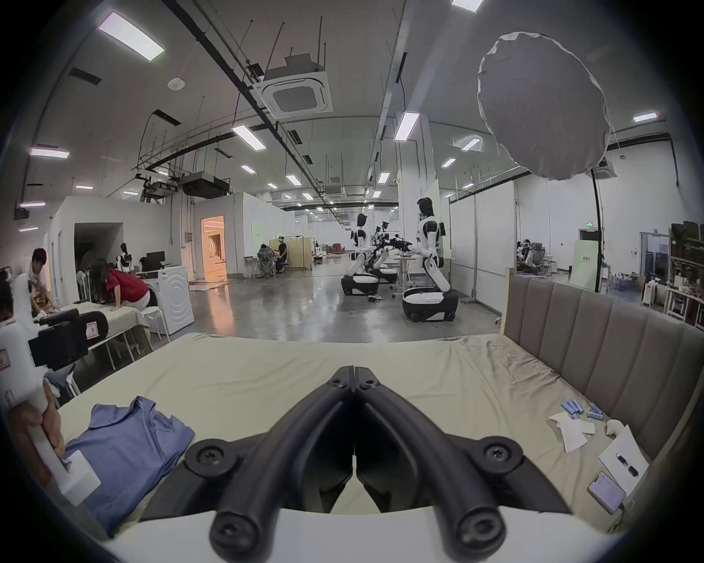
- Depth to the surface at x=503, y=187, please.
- Roughly 207.6 cm
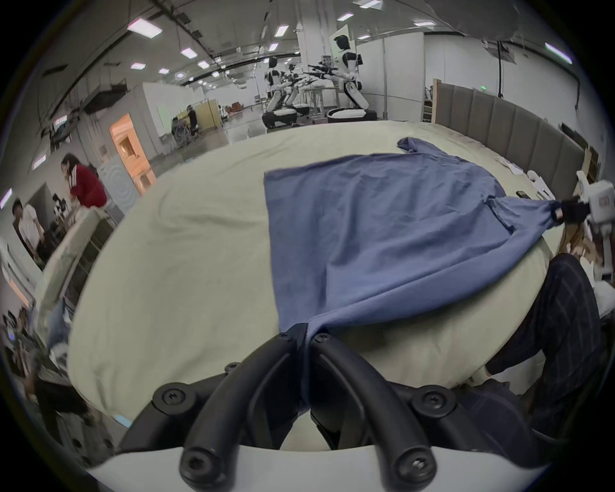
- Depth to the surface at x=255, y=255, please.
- Roughly 27.3 cm
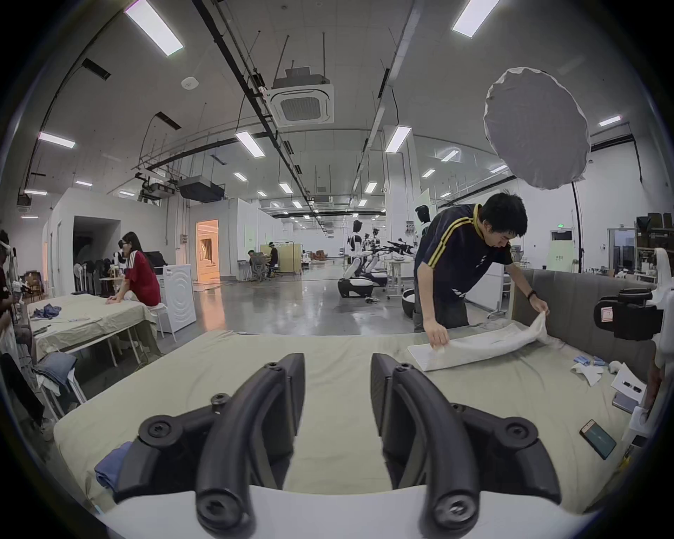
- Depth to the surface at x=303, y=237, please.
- Roughly 821.6 cm
